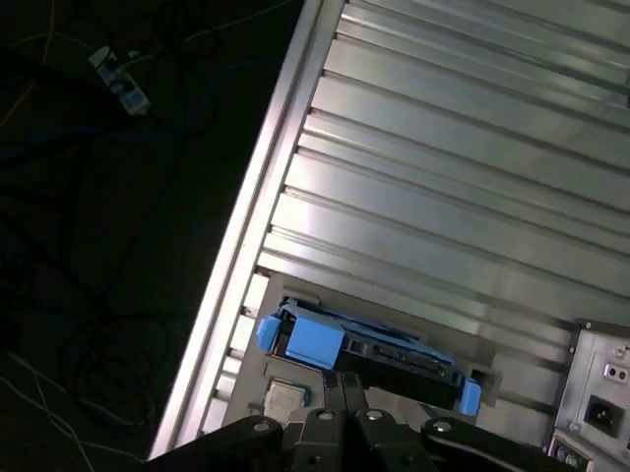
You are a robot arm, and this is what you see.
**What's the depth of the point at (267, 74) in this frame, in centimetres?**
Approx. 121.5 cm.

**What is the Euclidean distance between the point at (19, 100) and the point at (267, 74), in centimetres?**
Approx. 74.9 cm.

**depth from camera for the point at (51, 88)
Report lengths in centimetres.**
Approx. 115.6 cm.

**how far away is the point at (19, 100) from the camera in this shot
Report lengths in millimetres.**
Approx. 1157 mm.

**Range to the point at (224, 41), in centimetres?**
Approx. 121.5 cm.

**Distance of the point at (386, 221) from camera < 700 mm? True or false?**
True.

